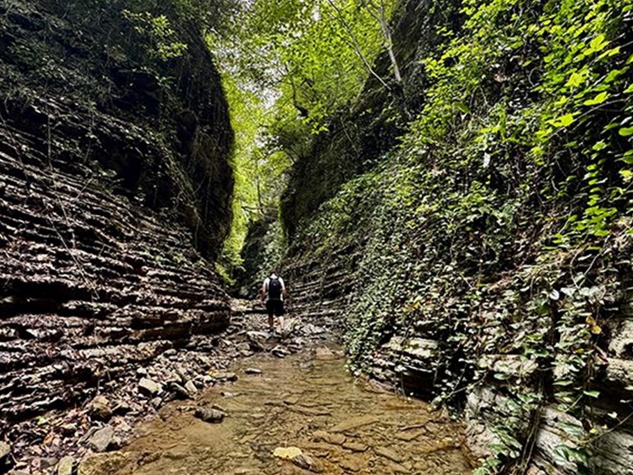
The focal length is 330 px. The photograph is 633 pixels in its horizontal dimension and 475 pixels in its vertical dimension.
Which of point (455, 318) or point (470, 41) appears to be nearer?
point (455, 318)

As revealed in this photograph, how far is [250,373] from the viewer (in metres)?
6.52

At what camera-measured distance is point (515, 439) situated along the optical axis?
297 cm

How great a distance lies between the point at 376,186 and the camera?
1216cm

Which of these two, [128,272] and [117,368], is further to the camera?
[128,272]

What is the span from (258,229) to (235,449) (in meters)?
27.0

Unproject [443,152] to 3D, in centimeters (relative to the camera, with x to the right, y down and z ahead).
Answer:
(260, -176, 711)

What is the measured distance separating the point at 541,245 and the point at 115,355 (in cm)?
597

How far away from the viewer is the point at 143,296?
6394 mm

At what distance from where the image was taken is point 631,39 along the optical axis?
328cm

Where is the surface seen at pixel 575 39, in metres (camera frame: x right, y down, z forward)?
(2.86, -2.20, 3.94)

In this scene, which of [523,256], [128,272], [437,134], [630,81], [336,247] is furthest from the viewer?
[336,247]

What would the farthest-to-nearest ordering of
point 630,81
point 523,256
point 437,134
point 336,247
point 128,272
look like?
point 336,247 → point 437,134 → point 128,272 → point 523,256 → point 630,81

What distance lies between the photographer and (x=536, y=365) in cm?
306

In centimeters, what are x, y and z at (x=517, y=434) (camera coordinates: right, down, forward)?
(172, 171, 303)

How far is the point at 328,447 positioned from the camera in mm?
3598

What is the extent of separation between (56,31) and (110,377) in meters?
8.60

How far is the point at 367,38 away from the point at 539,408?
1686cm

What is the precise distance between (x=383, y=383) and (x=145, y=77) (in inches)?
418

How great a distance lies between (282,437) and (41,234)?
4806 millimetres

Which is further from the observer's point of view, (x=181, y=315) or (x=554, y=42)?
(x=181, y=315)

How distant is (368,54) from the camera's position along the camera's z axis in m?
16.7

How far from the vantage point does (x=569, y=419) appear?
2.69 meters
